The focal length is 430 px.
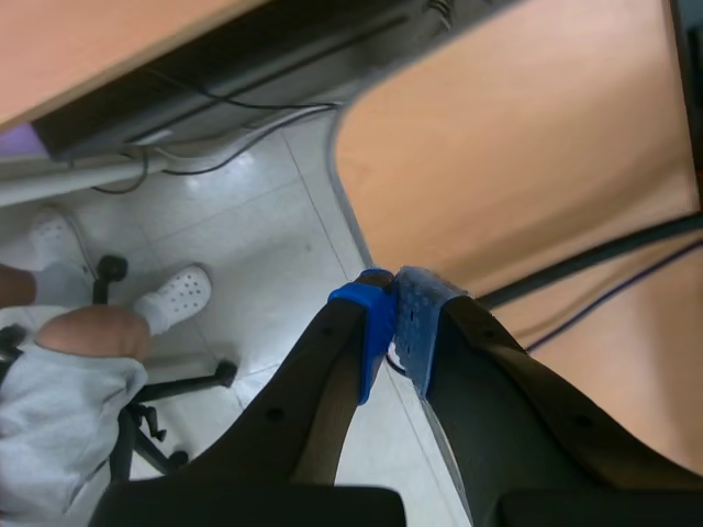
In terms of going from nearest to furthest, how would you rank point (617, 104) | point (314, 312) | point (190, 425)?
point (617, 104) → point (314, 312) → point (190, 425)

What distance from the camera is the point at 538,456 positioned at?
6.8 cm

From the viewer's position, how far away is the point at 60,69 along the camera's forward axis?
0.32m

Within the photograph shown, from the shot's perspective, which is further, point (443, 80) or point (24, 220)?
point (24, 220)

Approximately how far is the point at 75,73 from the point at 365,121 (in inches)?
8.66

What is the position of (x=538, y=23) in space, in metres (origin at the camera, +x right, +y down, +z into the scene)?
(0.120, -0.163, 0.280)

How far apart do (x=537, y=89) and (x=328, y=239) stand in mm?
840

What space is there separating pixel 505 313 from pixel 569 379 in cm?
8.5

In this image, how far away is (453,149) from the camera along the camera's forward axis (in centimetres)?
30.9

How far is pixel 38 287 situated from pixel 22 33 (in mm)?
994

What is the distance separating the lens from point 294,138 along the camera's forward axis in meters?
1.04

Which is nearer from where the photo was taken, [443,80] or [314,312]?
[443,80]

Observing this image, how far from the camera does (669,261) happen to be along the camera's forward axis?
319mm

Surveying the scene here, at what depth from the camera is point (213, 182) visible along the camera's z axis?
108.6 centimetres

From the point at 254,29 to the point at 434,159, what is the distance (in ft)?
0.94

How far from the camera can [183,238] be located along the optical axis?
1137 millimetres

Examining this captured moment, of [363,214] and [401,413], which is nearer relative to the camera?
[363,214]

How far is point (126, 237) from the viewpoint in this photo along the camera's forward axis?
3.785 feet

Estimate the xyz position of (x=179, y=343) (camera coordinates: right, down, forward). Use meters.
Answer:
(-0.504, 0.205, 1.237)

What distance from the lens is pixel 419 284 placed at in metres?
0.12

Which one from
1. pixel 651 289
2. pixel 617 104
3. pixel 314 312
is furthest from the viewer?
pixel 314 312

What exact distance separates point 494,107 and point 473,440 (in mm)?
265

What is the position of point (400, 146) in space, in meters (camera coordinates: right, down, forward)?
(0.032, -0.090, 0.311)
